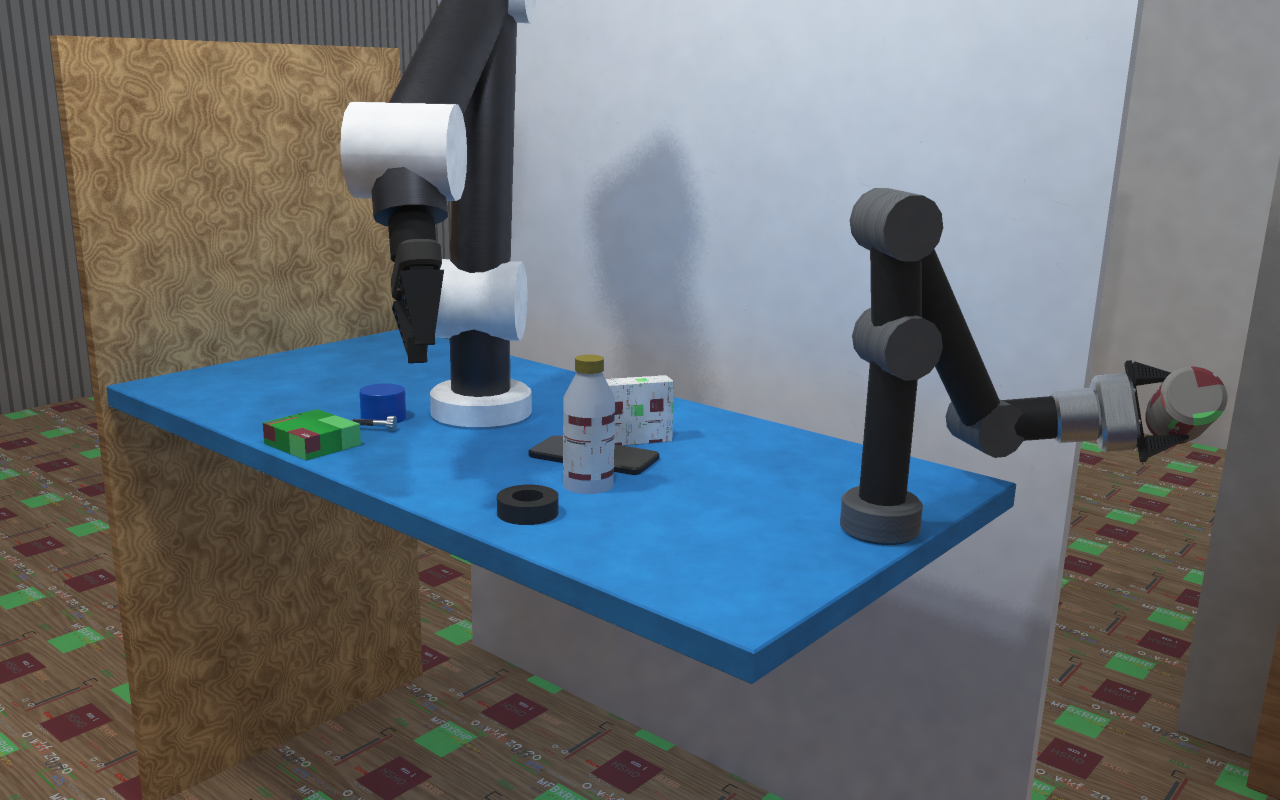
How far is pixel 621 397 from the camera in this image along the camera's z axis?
1308 millimetres

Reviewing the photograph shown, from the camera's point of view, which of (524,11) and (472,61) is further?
(524,11)

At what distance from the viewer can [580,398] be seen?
3.765 ft

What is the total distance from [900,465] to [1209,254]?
111.33 inches

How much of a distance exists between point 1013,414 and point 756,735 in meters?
0.815

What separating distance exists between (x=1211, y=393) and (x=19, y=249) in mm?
3508

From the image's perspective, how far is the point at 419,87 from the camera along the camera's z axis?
1.155 m

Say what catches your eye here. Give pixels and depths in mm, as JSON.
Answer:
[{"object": "bottle", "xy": [588, 429], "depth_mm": 1153}]

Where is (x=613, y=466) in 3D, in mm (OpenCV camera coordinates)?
(-28, 71, 1188)

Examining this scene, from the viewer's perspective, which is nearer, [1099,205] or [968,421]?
[968,421]

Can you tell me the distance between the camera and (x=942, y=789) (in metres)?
1.560

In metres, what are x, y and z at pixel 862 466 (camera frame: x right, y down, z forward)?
(0.215, 0.064, 1.075)

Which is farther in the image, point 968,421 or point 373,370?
point 373,370

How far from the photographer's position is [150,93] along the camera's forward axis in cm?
148.8

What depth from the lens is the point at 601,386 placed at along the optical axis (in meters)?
1.154

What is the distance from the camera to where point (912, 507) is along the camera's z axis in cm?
106.2

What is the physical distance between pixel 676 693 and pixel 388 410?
2.550ft

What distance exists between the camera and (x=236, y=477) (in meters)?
1.704
